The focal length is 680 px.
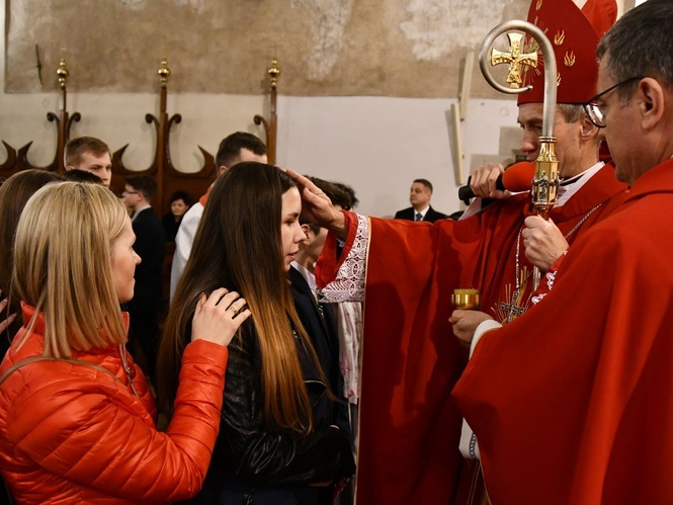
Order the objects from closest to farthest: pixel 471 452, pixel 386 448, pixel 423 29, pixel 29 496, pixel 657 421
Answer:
pixel 657 421
pixel 29 496
pixel 471 452
pixel 386 448
pixel 423 29

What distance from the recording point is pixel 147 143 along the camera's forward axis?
26.1 feet

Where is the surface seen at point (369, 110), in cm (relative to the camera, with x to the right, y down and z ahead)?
(37, -159, 767)

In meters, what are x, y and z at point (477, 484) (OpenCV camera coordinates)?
(0.43, 0.72, 2.11)

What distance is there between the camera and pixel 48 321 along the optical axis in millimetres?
1499

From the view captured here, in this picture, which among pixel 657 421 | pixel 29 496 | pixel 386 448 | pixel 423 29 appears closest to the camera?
pixel 657 421

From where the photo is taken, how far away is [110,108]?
8.00m

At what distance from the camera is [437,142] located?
24.9ft

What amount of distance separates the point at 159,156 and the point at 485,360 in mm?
6934

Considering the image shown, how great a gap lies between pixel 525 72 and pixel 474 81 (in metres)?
5.79

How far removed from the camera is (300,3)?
773 cm

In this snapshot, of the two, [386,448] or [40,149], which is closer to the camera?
[386,448]

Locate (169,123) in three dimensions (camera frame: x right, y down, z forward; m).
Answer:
(-1.91, -1.47, 7.83)

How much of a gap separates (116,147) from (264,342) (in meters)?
6.79

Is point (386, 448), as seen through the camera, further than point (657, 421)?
Yes

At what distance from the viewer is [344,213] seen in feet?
7.48

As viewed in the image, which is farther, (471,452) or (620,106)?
(471,452)

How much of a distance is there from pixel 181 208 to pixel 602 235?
260 inches

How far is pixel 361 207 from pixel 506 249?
18.7 ft

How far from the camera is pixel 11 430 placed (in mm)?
1395

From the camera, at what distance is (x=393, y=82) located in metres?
7.64

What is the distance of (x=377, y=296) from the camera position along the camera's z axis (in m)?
2.29

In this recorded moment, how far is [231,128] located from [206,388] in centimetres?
652
